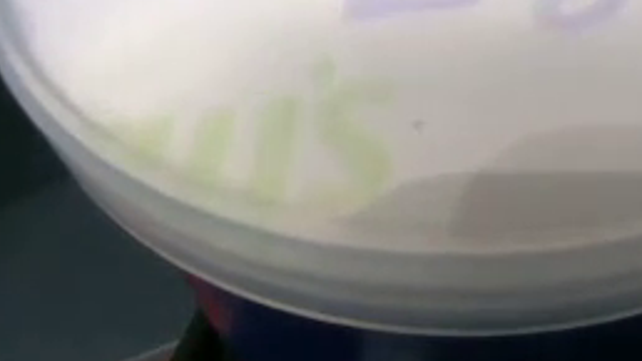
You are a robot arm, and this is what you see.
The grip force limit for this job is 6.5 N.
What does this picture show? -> It is a blurry close-up of a round, whitish plastic lid with faded green and purple markings, set above something dark blue and red.
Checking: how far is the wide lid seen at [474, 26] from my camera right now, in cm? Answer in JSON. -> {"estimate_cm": 5.7}
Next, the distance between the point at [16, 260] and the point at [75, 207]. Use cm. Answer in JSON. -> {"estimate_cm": 4.0}
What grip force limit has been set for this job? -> The grip force limit is 6.5 N.
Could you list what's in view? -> A whitish plastic lid with faded lettering, a dark blue and red area beneath it, and a dark background.
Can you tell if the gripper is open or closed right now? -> No, the gripper's fingers can't be made out in this view, so I can't tell.
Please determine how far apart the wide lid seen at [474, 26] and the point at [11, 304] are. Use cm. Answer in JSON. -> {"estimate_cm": 38.6}
